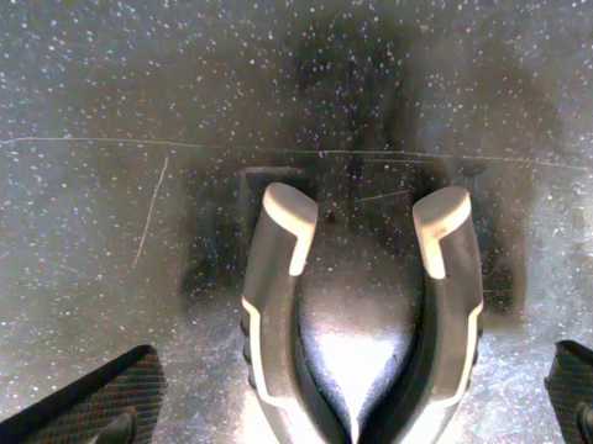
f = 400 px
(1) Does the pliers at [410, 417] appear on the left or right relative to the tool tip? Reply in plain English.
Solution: I'd say right.
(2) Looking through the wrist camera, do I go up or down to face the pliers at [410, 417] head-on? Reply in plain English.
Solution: It's down.
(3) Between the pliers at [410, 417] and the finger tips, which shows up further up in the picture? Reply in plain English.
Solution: The finger tips are further up in the picture.
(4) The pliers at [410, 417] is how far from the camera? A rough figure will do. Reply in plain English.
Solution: It's roughly 10cm from the lens.
